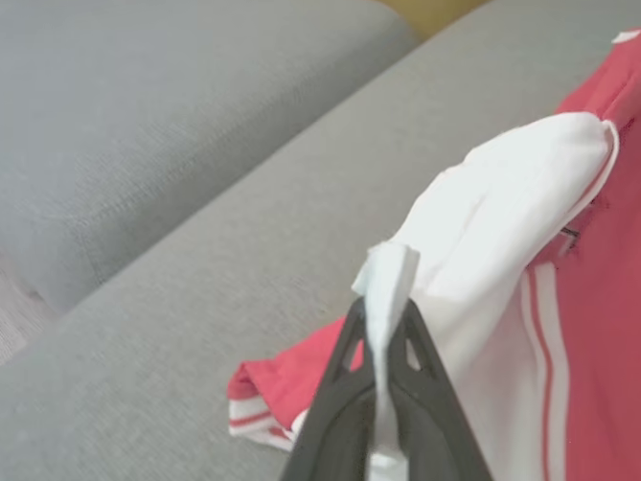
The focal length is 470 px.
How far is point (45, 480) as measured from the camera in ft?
0.747

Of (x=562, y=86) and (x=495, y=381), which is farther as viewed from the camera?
(x=562, y=86)

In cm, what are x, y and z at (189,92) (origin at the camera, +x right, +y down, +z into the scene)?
(-13.9, -15.9, 53.7)

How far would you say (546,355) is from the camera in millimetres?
193

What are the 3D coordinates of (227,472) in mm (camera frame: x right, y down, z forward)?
(-41, 103, 205)

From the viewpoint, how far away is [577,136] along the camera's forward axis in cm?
14.3

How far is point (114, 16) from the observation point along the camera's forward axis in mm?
715

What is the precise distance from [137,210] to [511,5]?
0.479m

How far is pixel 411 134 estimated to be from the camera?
0.363m

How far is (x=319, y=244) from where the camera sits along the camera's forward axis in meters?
0.295

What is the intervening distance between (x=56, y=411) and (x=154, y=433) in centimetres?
6.7

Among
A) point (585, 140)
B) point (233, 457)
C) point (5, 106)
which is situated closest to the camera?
point (585, 140)

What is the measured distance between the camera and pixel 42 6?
815 mm

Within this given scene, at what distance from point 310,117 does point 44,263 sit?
317 mm

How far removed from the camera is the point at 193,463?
0.212 m

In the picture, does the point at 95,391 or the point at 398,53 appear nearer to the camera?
the point at 95,391

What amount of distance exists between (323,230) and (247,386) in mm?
119

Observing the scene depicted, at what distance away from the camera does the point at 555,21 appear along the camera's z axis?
47.5cm

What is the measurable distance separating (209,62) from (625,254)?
0.493 meters

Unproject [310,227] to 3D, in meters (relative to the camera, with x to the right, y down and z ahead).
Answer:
(-0.005, -0.008, 0.310)

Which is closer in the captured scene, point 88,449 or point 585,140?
point 585,140

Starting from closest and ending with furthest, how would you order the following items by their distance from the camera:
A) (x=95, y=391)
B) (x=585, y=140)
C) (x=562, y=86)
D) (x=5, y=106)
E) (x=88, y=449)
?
1. (x=585, y=140)
2. (x=88, y=449)
3. (x=95, y=391)
4. (x=562, y=86)
5. (x=5, y=106)

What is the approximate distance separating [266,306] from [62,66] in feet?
1.691
